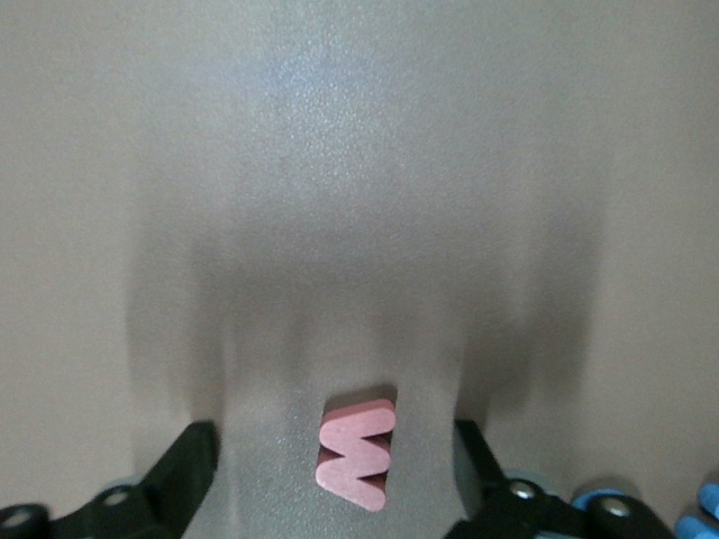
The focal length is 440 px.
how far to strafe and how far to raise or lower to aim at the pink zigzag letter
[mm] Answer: Right by 5 mm and up by 12 mm.
